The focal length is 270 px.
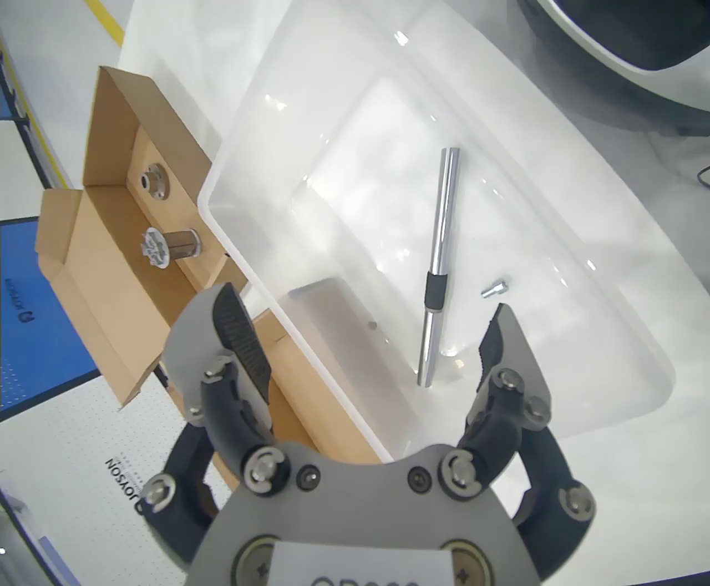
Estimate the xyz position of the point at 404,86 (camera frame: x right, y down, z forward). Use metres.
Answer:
(0.042, -0.170, 0.211)

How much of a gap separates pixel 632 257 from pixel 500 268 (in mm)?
89

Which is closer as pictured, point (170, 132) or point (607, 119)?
point (607, 119)

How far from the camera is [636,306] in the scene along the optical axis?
0.597ft

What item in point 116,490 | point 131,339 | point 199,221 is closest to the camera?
point 199,221

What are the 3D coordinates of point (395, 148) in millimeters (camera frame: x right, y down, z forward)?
(37, -127, 229)

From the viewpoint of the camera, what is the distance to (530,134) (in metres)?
0.184

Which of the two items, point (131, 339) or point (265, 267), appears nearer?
point (265, 267)

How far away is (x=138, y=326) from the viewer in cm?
42.7

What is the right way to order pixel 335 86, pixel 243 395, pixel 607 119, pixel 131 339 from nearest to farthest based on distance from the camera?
pixel 243 395, pixel 607 119, pixel 335 86, pixel 131 339

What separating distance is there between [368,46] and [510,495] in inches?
18.43

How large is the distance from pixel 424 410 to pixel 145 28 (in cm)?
61.1

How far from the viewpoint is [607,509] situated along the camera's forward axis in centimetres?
23.6

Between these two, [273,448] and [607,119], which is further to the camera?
[607,119]

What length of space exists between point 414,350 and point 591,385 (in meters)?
0.155

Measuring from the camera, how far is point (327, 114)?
246 millimetres

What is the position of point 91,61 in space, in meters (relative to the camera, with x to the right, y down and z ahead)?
(-1.475, -1.310, 1.301)

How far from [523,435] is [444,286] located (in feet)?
0.549

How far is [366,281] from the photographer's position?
0.936 ft

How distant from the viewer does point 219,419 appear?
7.3 centimetres

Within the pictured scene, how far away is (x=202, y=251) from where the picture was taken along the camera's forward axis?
394 mm

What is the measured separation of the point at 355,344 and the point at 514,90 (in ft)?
0.826

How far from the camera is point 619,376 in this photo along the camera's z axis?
201mm
